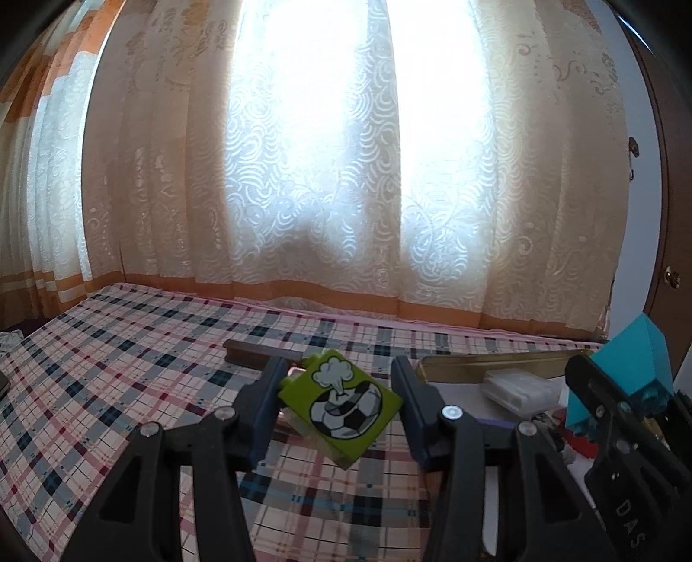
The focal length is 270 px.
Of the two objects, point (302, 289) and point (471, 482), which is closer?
point (471, 482)

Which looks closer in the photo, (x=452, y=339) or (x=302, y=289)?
(x=452, y=339)

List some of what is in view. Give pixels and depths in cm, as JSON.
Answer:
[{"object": "green block", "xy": [344, 406], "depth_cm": 9.0}, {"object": "checked cloth", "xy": [129, 346], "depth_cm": 27.6}]

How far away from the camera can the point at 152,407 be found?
196 millimetres

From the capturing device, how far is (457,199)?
0.32 m

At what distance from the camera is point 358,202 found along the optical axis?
34.6 centimetres

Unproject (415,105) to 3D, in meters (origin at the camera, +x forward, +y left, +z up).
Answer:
(0.279, -0.105, 0.259)

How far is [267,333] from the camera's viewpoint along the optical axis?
0.35 meters

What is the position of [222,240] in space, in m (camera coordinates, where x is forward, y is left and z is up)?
(0.400, 0.189, 0.092)

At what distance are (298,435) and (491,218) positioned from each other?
0.36 metres

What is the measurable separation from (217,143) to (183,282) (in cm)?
26.7

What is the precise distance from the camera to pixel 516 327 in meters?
0.39

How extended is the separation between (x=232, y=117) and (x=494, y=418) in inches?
19.71

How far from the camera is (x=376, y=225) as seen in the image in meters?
0.35

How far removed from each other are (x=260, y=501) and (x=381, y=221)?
1.122ft

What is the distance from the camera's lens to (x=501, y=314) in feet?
1.26

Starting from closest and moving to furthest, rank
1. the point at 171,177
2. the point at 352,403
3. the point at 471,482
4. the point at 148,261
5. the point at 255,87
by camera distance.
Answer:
the point at 471,482 < the point at 352,403 < the point at 255,87 < the point at 171,177 < the point at 148,261

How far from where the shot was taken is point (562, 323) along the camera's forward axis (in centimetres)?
36.8
